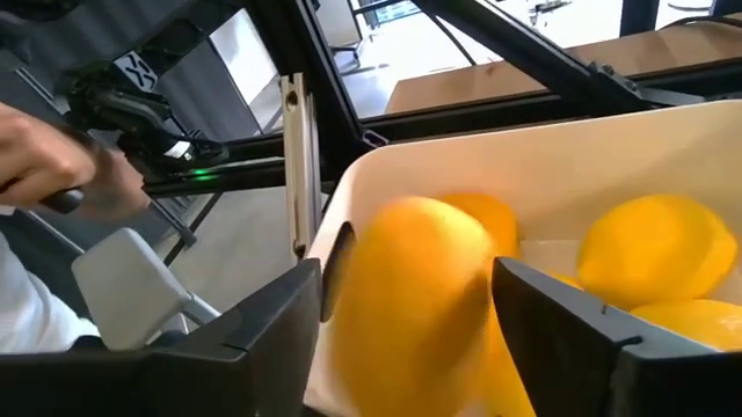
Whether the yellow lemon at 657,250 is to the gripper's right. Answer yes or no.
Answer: yes
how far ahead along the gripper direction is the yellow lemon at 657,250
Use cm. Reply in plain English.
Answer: The gripper's remaining advance to be level with the yellow lemon at 657,250 is 3.2 cm.
